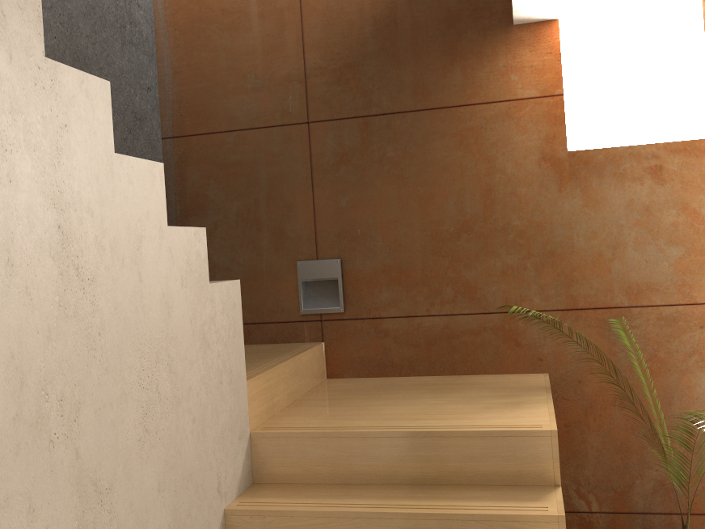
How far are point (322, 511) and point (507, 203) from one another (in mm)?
1689

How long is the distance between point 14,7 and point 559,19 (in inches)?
97.0

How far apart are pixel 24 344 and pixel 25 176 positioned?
1.13 feet

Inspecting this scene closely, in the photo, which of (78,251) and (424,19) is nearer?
(78,251)

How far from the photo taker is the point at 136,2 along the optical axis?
3.52m

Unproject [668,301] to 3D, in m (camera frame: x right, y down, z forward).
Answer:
(1.39, 0.16, 3.14)

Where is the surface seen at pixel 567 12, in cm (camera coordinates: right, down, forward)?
(95, -111, 312)

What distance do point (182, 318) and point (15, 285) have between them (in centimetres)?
70

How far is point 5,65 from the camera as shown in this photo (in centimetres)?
144

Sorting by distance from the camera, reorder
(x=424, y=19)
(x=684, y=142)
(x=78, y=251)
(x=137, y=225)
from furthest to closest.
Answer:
(x=424, y=19), (x=684, y=142), (x=137, y=225), (x=78, y=251)

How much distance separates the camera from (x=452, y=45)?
332 cm

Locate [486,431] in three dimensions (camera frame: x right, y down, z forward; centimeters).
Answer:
(44, 55, 235)

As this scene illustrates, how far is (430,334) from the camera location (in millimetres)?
3394

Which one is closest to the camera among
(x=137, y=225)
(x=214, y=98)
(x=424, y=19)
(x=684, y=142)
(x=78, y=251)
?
(x=78, y=251)

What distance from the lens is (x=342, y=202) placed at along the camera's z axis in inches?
137

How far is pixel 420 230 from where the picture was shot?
339 centimetres

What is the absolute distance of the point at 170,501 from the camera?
1.98 metres

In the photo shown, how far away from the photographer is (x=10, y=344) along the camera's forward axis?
1.41m

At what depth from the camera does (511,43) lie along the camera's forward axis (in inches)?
128

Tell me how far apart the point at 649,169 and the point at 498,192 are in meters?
0.66

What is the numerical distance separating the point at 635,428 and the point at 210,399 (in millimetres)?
1962

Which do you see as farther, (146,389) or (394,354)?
(394,354)
